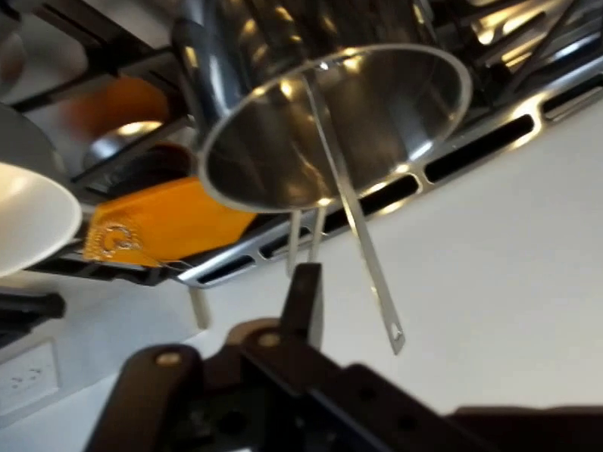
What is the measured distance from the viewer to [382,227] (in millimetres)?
723

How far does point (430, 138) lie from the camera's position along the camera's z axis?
387mm

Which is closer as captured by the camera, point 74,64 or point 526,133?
point 74,64

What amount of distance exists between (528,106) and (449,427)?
1.931 feet

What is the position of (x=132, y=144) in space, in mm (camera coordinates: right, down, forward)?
(-132, -64, 458)

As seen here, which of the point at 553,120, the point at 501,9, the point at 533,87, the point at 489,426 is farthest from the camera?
the point at 553,120

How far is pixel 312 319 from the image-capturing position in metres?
0.132

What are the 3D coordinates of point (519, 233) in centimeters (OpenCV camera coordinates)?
(25.9, 0.9, 63.8)

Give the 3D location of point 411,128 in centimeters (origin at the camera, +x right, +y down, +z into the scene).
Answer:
(8.0, -7.1, 39.4)

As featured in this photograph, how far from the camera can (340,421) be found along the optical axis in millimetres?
86

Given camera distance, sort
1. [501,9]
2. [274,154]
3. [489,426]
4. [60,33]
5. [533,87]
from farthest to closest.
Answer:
[533,87] → [501,9] → [274,154] → [60,33] → [489,426]

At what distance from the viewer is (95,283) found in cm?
80.5

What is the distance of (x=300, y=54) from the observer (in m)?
0.286

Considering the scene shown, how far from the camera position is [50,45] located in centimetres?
36.1

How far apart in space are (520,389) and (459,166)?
271 mm

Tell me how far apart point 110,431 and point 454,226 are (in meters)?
0.625

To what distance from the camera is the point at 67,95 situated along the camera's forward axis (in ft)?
1.283

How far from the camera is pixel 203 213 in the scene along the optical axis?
58.6 centimetres

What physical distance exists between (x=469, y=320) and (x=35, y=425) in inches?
27.53

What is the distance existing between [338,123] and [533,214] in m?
0.338

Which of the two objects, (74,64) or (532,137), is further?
(532,137)

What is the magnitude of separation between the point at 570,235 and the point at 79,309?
2.298 ft

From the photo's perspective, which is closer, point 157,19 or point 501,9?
point 157,19
